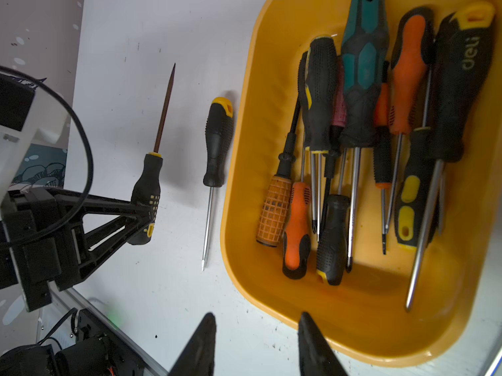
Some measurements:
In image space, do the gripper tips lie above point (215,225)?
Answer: No
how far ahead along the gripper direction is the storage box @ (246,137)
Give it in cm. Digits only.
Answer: 13.2
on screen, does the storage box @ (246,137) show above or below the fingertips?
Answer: Above
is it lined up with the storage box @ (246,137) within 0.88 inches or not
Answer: No
